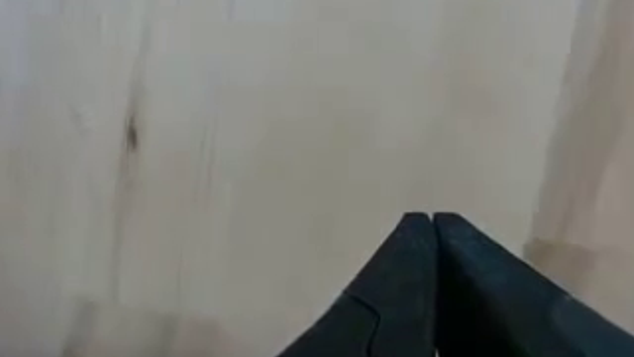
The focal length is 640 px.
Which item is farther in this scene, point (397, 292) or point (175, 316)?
point (175, 316)

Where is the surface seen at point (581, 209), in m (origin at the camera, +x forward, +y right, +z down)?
(0.202, 0.085, 0.010)

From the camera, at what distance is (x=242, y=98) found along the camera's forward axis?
18.8cm

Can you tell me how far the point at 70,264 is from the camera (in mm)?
191

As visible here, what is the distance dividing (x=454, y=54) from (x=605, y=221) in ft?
0.242

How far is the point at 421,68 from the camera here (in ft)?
0.629

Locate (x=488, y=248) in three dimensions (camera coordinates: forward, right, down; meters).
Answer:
(0.087, 0.023, 0.009)

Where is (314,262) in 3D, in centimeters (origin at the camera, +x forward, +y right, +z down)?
(19.7, -0.1, 2.5)

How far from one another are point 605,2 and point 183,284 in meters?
0.156

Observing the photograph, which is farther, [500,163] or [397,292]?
[500,163]

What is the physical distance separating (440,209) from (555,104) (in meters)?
0.049

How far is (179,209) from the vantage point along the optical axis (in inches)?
7.54

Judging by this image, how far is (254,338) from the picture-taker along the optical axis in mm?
198

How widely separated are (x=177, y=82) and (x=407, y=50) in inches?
2.69

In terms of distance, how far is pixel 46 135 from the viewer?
0.185 metres

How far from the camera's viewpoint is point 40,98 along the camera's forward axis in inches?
7.23

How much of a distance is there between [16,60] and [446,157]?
127 millimetres

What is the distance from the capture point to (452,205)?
0.198 metres

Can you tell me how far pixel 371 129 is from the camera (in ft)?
0.633

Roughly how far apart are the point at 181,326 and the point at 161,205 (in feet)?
0.120

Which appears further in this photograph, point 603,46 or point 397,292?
point 603,46
